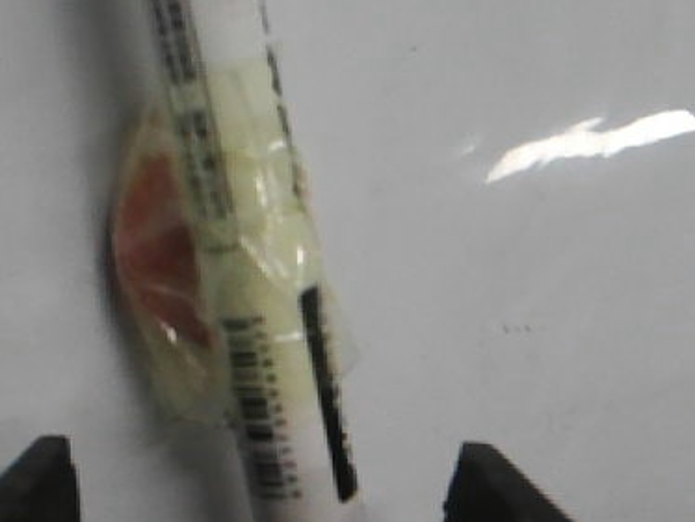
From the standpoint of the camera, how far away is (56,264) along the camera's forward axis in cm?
12.5

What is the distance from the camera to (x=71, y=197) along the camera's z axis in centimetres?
12.5

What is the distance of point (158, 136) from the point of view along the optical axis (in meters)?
0.13

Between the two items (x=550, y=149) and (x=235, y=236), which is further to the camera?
(x=550, y=149)

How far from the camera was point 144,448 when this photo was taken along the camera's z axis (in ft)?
0.43

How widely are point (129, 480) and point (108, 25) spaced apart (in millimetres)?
65

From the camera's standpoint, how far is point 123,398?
131mm

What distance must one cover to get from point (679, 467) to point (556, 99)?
0.07 m

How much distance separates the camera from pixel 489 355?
0.520ft

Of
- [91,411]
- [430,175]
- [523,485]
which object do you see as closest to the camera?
[523,485]

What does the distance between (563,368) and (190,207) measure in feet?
0.26

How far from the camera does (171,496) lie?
0.14 m

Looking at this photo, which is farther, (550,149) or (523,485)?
(550,149)

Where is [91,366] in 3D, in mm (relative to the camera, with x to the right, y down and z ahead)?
(-36, 15, 128)

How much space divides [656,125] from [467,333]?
0.05 m

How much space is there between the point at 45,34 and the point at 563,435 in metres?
0.11

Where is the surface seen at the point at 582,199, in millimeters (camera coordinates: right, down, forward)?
(41, -11, 166)

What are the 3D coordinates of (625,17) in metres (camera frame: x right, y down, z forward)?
(0.049, -0.043, 0.167)

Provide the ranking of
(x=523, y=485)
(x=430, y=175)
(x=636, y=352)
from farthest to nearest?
(x=636, y=352) → (x=430, y=175) → (x=523, y=485)

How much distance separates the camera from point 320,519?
12.9 cm

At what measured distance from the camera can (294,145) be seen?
0.14 meters

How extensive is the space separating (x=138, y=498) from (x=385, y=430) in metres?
0.04

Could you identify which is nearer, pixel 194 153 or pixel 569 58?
pixel 194 153
